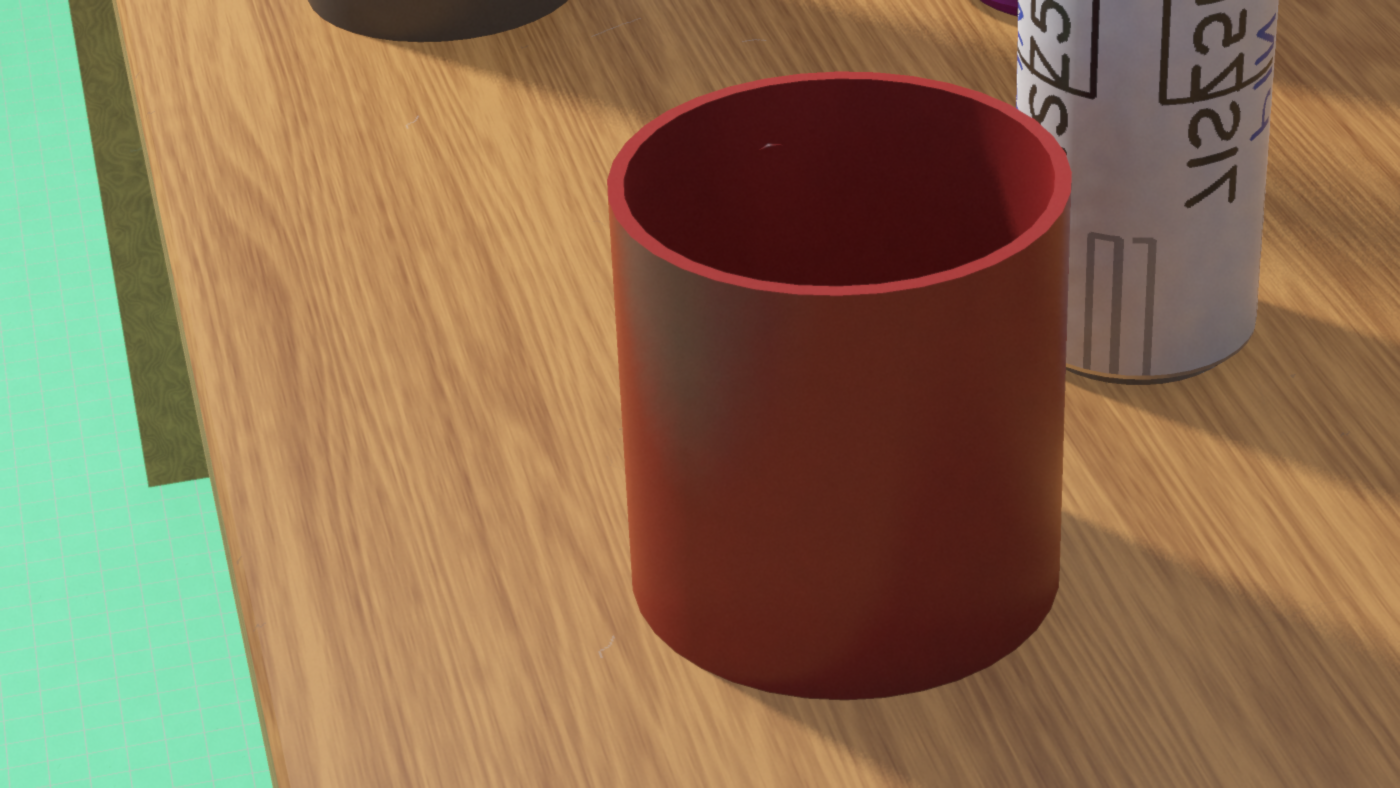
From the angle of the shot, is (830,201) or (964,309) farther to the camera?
(830,201)

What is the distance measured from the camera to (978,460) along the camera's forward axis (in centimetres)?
55.0

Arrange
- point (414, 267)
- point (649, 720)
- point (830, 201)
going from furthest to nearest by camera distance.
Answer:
1. point (414, 267)
2. point (830, 201)
3. point (649, 720)

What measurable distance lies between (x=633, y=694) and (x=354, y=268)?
176 millimetres

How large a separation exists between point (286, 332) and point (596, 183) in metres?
0.094

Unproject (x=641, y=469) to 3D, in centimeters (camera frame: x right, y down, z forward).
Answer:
(-1.1, 1.4, 57.1)

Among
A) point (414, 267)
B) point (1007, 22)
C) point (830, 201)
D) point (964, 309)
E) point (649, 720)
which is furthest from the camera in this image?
point (1007, 22)

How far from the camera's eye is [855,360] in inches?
20.87

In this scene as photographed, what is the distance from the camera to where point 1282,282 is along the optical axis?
0.691m

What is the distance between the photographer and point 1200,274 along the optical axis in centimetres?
64.0

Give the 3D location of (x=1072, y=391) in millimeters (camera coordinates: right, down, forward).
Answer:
(80, -1, 656)

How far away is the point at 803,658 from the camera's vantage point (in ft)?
1.857

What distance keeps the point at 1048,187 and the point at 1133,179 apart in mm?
65

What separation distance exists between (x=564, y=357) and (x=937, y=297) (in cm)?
16.6

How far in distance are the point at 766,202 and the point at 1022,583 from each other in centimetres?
9.2

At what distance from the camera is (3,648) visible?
65.99 inches

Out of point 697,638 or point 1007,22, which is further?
point 1007,22

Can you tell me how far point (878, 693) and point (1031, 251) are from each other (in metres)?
0.091

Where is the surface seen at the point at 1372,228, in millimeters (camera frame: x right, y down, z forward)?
(156, -38, 710)

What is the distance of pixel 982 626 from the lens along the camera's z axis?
57.1 cm

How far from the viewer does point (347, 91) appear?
2.591 feet

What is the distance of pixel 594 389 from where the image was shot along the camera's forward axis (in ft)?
2.180

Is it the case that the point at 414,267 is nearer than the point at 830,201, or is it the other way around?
the point at 830,201
